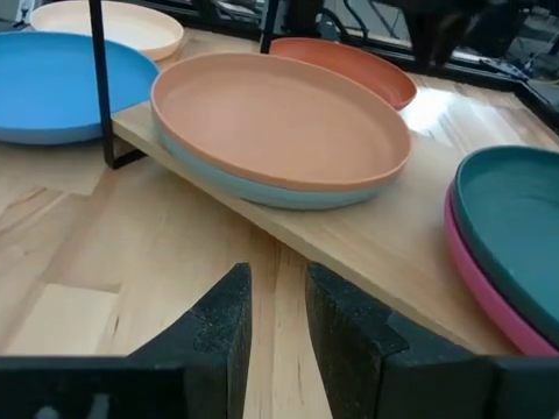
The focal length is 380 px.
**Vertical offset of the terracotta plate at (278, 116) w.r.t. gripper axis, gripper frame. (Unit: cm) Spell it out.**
two centimetres up

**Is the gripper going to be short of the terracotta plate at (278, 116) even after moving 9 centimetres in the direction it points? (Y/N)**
Y

